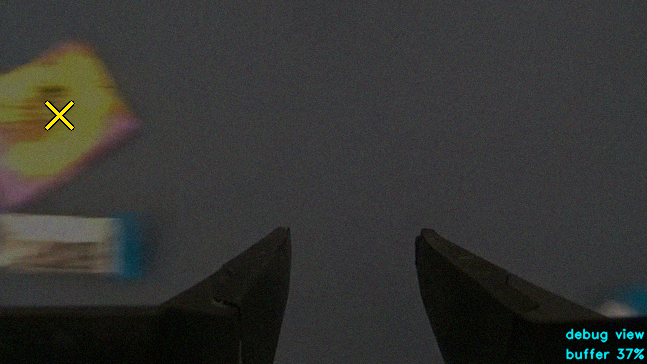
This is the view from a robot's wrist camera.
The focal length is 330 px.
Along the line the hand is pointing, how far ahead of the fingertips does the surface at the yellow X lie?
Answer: around 3.6 inches
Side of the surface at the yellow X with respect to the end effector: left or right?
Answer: left
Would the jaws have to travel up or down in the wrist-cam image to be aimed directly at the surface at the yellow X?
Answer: up
